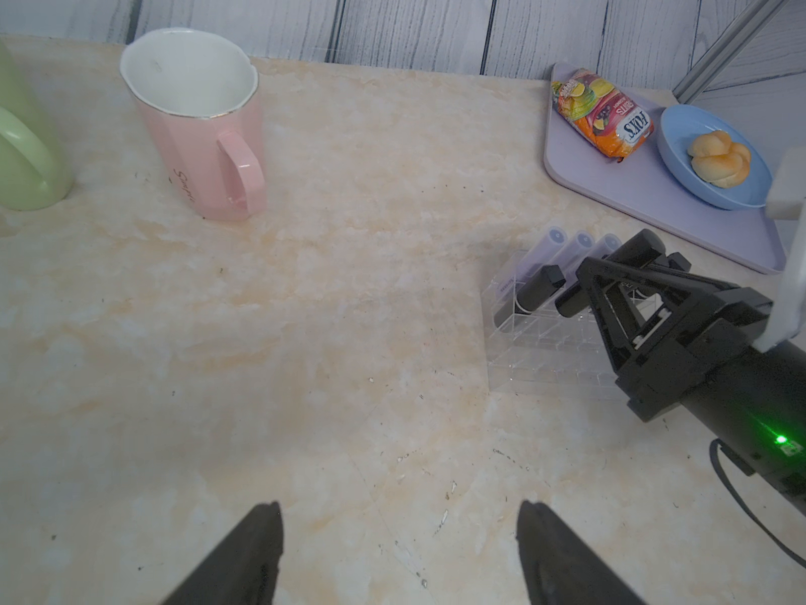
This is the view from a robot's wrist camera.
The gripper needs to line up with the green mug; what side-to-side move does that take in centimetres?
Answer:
Left 25.3 centimeters.
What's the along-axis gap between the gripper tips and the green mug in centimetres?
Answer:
Roughly 18.2 centimeters.
